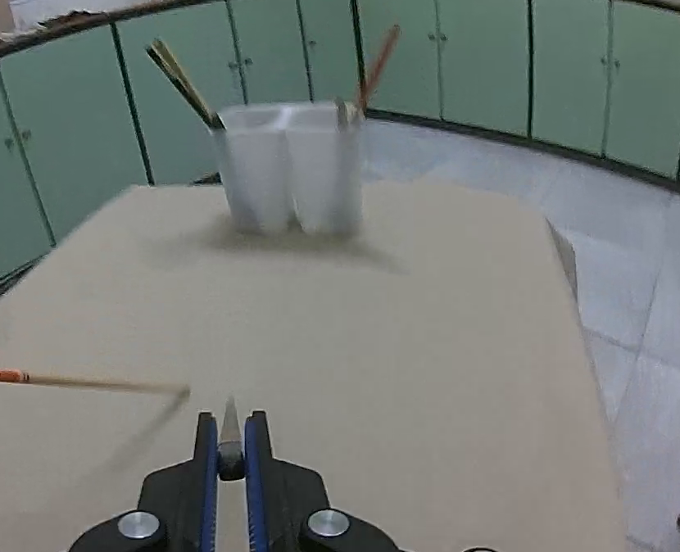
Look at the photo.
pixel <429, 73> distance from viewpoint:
7.8 ft
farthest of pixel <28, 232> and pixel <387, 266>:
Pixel <28, 232>
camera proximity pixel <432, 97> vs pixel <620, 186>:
Pixel <620, 186>
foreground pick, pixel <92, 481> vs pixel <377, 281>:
Pixel <92, 481>
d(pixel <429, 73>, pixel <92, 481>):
8.1 ft
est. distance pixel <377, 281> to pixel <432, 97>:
7.3 ft
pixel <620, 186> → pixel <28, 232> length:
7.6 ft
